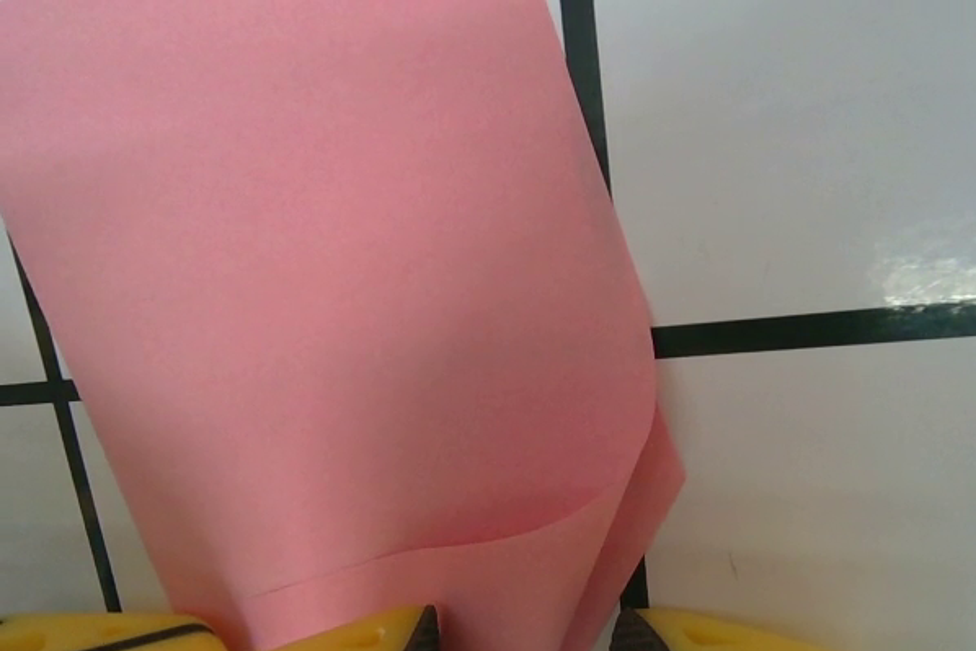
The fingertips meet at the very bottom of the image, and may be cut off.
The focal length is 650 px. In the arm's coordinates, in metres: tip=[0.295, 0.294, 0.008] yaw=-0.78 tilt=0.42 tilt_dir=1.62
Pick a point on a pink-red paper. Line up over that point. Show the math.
Pink-red paper: pixel (314, 227)
Going straight down, the gripper lands at: (536, 636)
Offset right in the image ≈ -0.032 m
Offset up in the image ≈ 0.059 m
Image right, in the arm's axes = (cos(yaw), sin(yaw)) = (cos(-0.78), sin(-0.78)) = (0.711, -0.703)
Image up, in the arm's axes = (-sin(yaw), cos(yaw)) = (0.703, 0.711)
Move = offset right × image right + offset up × image up = -0.032 × (0.711, -0.703) + 0.059 × (0.703, 0.711) = (0.019, 0.064) m
Target = tip + move = (0.295, 0.294) + (0.019, 0.064) = (0.314, 0.358) m
Length of the move = √(0.019² + 0.064²) = 0.067 m
Lined up before the move (within 0.02 m)? 0.067 ≥ 0.02, so no
